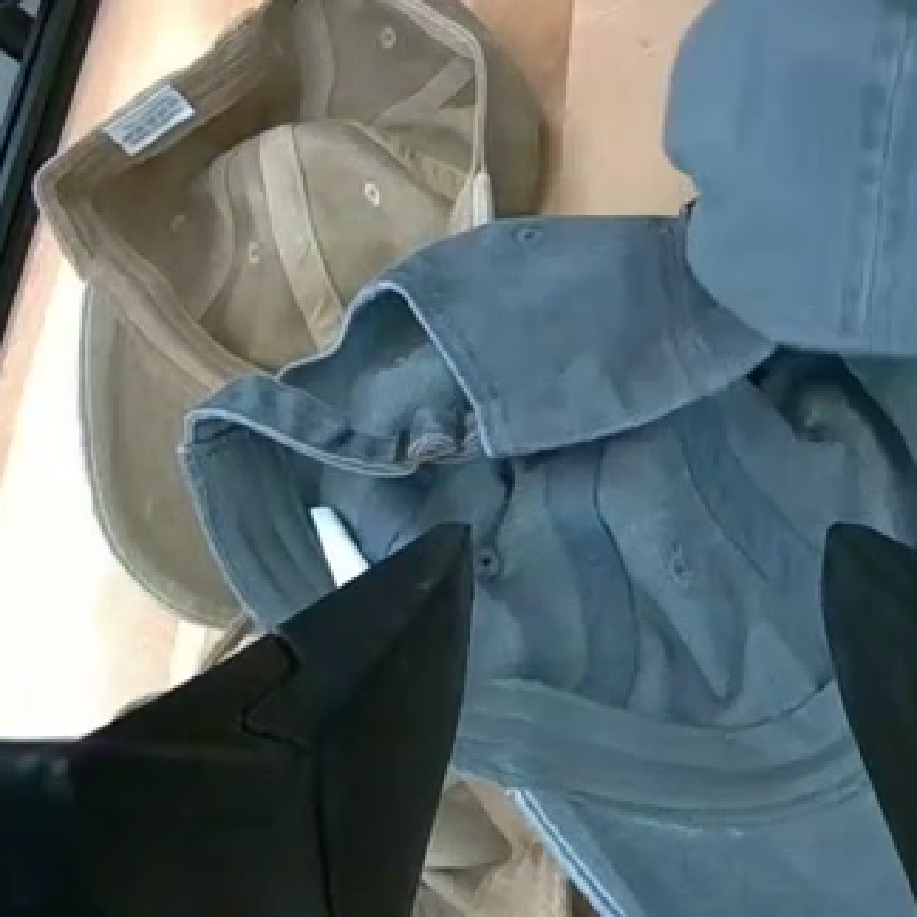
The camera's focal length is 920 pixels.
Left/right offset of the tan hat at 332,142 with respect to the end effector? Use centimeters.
left 9.6 centimeters
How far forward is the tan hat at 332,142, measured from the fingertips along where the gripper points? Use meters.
0.270 meters
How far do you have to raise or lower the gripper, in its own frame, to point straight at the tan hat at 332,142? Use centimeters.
up 3.5 centimeters
